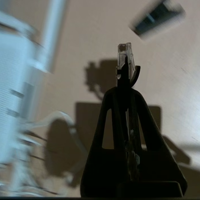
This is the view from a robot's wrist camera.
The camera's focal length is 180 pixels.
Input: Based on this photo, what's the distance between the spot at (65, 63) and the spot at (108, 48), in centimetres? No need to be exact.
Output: about 7 centimetres
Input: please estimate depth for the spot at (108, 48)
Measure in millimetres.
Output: about 246 millimetres
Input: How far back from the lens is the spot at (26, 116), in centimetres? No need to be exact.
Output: about 29 centimetres
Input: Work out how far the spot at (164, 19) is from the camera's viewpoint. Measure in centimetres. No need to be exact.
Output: about 22 centimetres
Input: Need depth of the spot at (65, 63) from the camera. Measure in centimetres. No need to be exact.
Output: about 27 centimetres
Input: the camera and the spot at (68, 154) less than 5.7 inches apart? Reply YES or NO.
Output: NO
